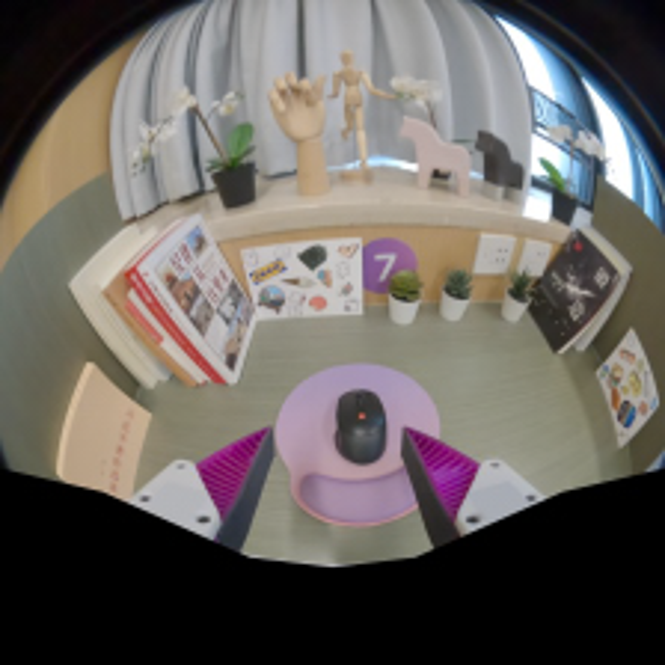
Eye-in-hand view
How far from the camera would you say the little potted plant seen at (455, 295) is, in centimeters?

I'd say 44.4 centimeters.

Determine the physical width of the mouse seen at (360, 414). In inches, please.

It measures about 2.1 inches.

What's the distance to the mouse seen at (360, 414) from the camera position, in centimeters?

About 31.1 centimeters from the camera.

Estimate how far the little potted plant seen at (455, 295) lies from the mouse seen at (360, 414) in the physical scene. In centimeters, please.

The distance is about 29.0 centimeters.

